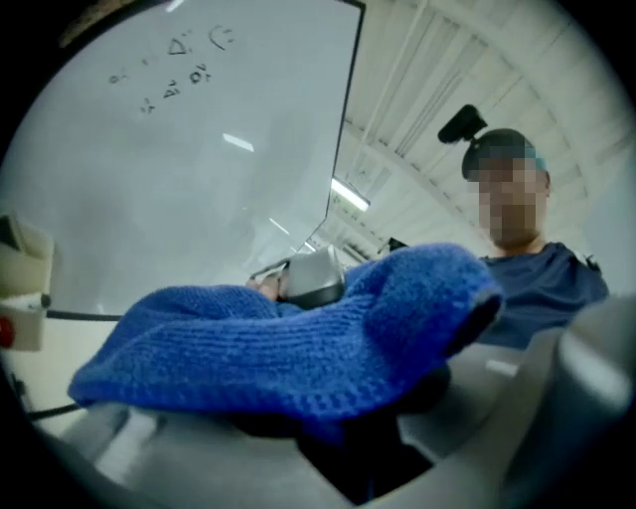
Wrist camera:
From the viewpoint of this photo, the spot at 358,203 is 72 inches away.
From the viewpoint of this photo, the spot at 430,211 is 62 inches away.
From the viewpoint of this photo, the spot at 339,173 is 83 inches away.
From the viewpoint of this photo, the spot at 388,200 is 76 inches away.
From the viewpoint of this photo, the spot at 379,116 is 46 inches away.
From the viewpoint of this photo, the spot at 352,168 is 73 inches away.
